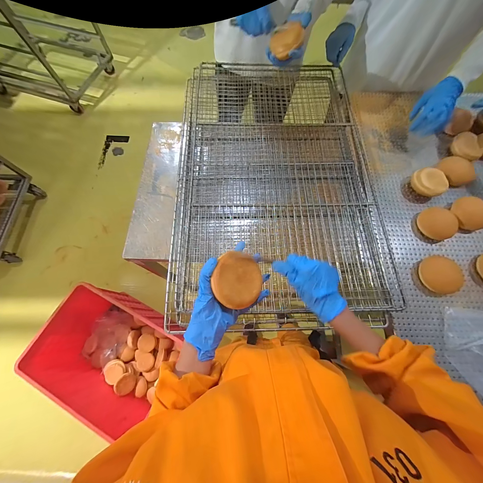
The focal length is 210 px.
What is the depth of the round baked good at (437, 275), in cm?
56.2
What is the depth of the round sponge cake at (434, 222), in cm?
61.8
